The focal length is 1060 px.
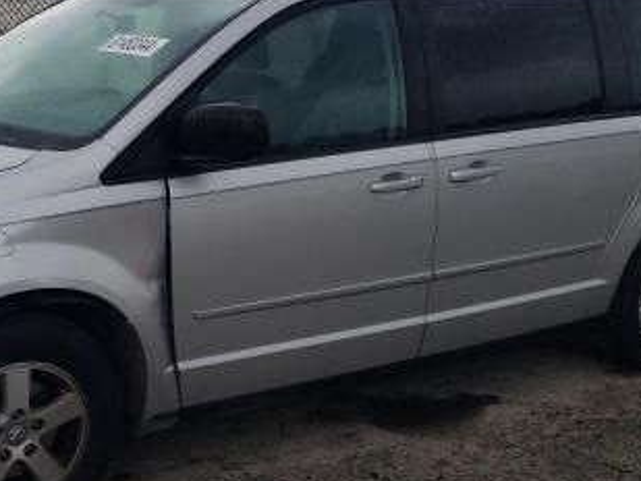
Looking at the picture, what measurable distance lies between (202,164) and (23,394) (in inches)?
36.2

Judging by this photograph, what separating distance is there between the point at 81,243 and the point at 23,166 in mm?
295

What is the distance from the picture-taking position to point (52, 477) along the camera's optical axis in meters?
3.21

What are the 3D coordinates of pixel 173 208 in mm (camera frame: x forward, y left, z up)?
(3347, 470, 103)

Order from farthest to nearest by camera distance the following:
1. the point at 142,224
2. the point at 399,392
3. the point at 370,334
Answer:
the point at 399,392, the point at 370,334, the point at 142,224

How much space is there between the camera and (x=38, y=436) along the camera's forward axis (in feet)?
10.3

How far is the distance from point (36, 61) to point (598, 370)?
2980 millimetres

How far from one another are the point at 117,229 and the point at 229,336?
59 cm

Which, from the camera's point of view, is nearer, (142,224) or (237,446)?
(142,224)

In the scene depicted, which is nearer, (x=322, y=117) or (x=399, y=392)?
(x=322, y=117)

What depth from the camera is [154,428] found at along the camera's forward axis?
356cm

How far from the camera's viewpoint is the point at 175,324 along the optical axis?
343 centimetres

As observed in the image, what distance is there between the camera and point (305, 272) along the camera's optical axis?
12.2ft

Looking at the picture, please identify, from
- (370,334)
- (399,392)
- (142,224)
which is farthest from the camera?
(399,392)

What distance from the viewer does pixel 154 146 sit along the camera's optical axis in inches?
131

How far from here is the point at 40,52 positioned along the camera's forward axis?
398 centimetres

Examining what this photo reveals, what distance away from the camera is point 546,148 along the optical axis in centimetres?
441

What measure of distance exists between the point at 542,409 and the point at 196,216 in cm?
199

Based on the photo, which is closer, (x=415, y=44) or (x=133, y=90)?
(x=133, y=90)

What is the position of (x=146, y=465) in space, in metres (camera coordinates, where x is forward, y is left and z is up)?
(3.84, 0.64, -0.83)

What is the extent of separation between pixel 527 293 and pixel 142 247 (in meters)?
1.87

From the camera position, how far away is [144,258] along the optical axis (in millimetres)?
3314

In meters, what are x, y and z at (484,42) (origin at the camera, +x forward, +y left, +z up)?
(4.29, -0.64, 0.78)
